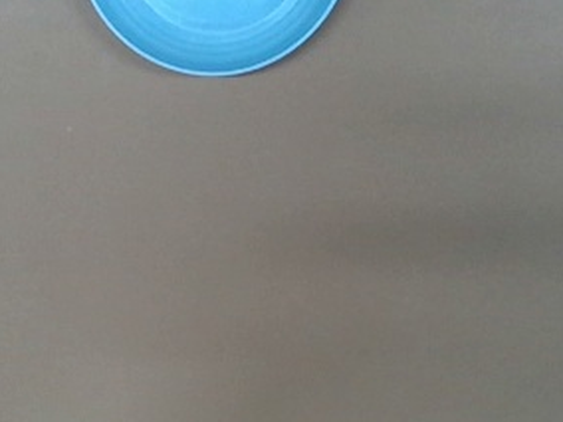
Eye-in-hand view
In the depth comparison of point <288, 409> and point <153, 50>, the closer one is point <153, 50>.
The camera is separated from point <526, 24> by 60 centimeters.
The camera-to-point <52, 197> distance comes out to 60 centimeters.
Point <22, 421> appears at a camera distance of 65 centimeters.
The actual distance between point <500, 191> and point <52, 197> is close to 36 centimeters.
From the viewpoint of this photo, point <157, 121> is 59 centimeters away.
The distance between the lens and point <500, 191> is 63 centimeters.
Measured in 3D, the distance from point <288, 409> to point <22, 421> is 23 centimeters.
